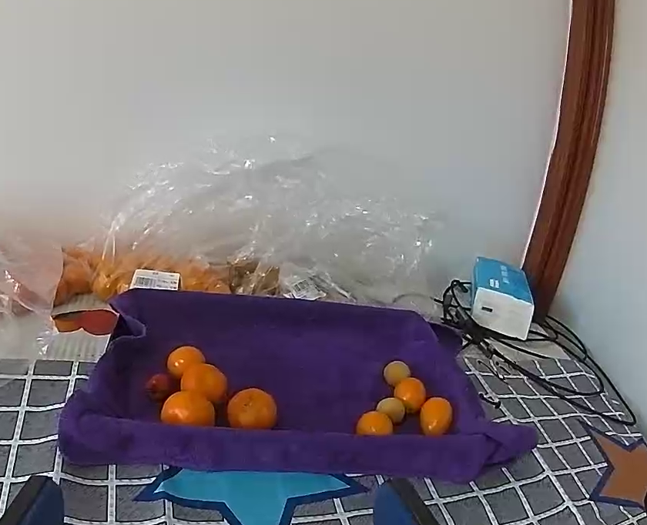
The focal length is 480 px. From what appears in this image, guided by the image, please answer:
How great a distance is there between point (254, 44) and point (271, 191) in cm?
19.5

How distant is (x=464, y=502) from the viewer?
1.123 feet

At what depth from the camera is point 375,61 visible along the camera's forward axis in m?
0.61

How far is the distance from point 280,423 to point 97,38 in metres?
0.49

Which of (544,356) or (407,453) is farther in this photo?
(544,356)

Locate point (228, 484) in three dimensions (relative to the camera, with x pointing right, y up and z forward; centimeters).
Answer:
(-6.7, -16.3, 31.7)

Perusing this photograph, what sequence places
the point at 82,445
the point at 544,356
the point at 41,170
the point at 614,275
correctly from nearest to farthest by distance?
the point at 82,445 → the point at 41,170 → the point at 544,356 → the point at 614,275

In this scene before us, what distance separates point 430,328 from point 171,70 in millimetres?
434

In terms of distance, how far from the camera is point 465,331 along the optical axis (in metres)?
0.61

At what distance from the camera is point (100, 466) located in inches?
11.79

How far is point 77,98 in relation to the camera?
0.51 meters

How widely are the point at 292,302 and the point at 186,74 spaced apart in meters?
0.31

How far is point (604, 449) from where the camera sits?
434 millimetres

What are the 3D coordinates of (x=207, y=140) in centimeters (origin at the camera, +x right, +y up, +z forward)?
(-14.2, 16.1, 58.7)

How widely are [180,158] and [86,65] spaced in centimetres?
17.5

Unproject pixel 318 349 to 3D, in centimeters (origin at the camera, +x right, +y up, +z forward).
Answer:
(-0.5, -9.2, 49.5)

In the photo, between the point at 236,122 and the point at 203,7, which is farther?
the point at 236,122

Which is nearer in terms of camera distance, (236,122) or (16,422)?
(16,422)

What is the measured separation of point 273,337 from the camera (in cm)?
50.0

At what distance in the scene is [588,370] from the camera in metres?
0.61

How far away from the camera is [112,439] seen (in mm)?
299

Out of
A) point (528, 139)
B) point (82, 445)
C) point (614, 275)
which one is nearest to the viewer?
point (82, 445)

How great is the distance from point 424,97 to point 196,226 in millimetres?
372
